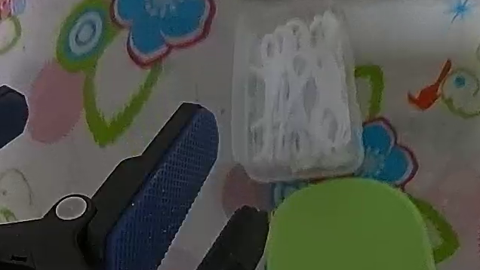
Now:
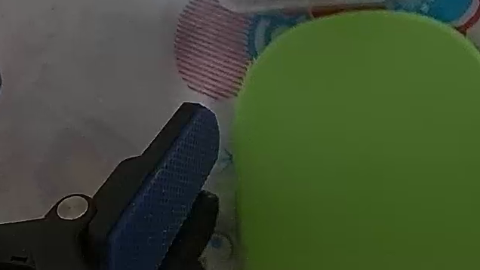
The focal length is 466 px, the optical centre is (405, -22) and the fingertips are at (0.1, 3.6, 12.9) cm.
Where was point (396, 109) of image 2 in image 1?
[361, 237]
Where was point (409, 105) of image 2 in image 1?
[369, 234]
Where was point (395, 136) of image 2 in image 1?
[361, 252]
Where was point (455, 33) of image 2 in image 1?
[395, 190]
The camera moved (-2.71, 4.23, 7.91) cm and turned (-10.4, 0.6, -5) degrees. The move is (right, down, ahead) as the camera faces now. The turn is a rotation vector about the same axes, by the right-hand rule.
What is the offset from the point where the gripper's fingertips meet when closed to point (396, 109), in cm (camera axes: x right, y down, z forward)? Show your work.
Same point in image 1: (361, 237)
Lens distortion: too large to triangulate
Depth ≈ 11.8 cm
Right of the camera = (x - centre x) · depth / focal length = (396 - 405) · 11.8 / 466 = -0.2 cm
Down from the camera = (y - centre y) · depth / focal length = (109 - (-22)) · 11.8 / 466 = 3.3 cm
Offset = (right, down, depth) - fingertips = (-0.2, 3.3, 11.8) - (0.1, 3.6, 12.9) = (-0.3, -0.3, -1.1) cm
Between the fingers? yes
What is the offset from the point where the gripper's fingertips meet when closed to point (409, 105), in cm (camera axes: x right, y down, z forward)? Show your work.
Same point in image 1: (369, 234)
Lens distortion: too large to triangulate
Depth ≈ 11.8 cm
Right of the camera = (x - centre x) · depth / focal length = (409 - 405) · 11.8 / 466 = 0.1 cm
Down from the camera = (y - centre y) · depth / focal length = (105 - (-22)) · 11.8 / 466 = 3.2 cm
Offset = (right, down, depth) - fingertips = (0.1, 3.2, 11.8) - (0.1, 3.6, 12.9) = (0.0, -0.4, -1.1) cm
Between the fingers? yes
